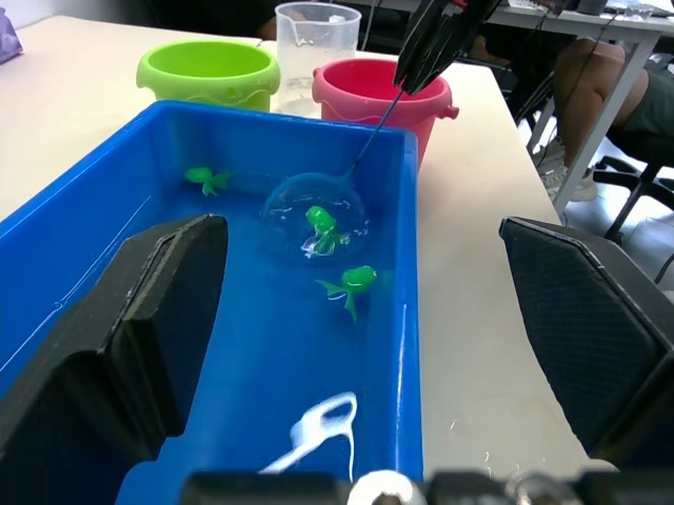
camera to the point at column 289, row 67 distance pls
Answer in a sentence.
From the viewpoint of this photo, the point at column 289, row 67 is 0.449 m away.
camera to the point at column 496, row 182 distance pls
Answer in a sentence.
From the viewpoint of this photo, the point at column 496, row 182 is 0.401 m away.
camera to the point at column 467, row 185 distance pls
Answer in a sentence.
From the viewpoint of this photo, the point at column 467, row 185 is 0.392 m away.
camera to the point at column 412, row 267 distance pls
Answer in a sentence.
From the viewpoint of this photo, the point at column 412, row 267 is 0.186 m away.
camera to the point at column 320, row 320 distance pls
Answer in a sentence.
From the viewpoint of this photo, the point at column 320, row 320 is 0.233 m away.
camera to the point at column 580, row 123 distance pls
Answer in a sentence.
From the viewpoint of this photo, the point at column 580, row 123 is 1.258 m away.
